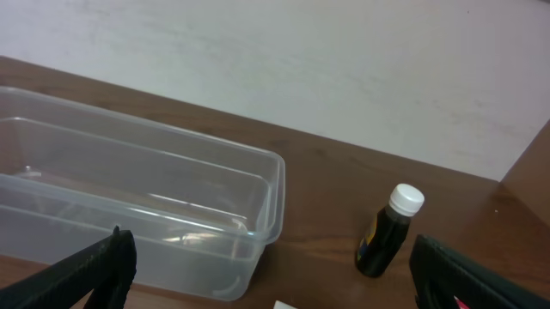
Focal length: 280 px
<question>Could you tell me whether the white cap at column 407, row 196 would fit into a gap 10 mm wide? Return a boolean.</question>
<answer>false</answer>
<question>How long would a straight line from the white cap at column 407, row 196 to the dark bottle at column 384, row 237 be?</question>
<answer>about 51 mm</answer>
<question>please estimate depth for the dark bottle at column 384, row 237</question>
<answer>about 295 mm</answer>
